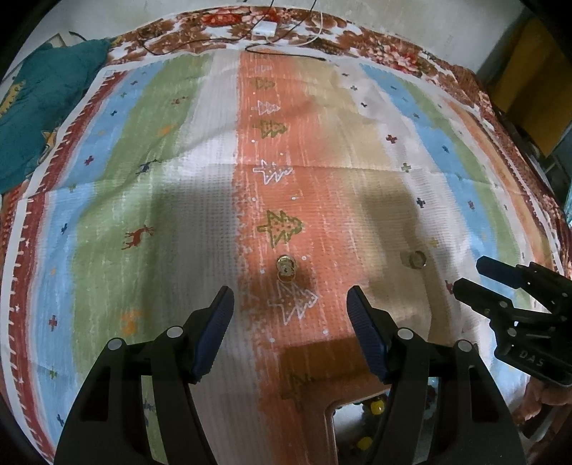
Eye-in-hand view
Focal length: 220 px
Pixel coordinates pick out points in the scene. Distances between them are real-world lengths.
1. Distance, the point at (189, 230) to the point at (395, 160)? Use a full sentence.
As the crow flies, the point at (189, 230) to the point at (395, 160) is 0.284 m.
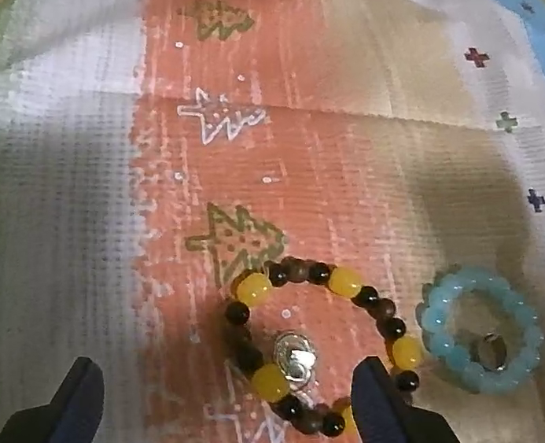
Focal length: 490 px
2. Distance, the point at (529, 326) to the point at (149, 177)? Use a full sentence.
As the crow flies, the point at (529, 326) to the point at (149, 177) is 0.205 m.
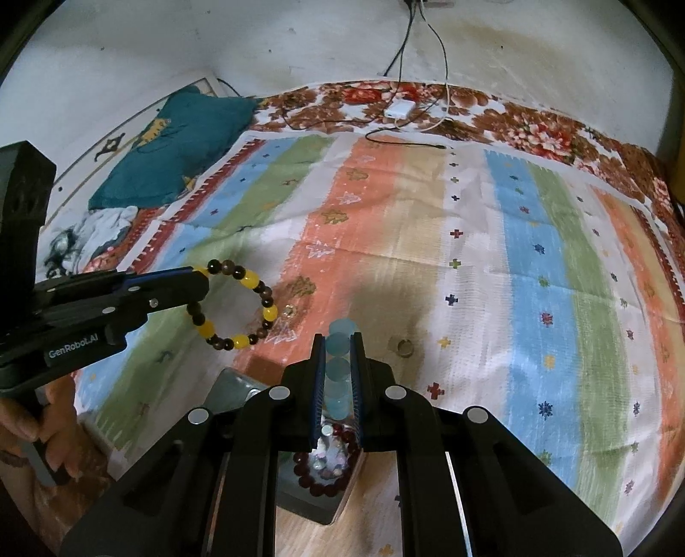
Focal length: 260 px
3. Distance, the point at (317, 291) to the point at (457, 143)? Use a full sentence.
As the crow flies, the point at (317, 291) to the point at (457, 143) is 0.535 m.
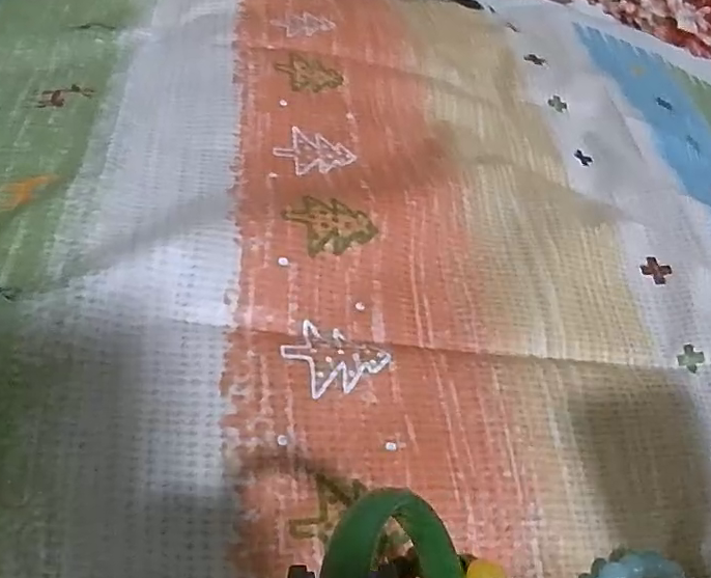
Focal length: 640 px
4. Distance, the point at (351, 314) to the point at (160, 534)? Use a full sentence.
As the crow flies, the point at (351, 314) to the point at (160, 534) is 0.120 m.
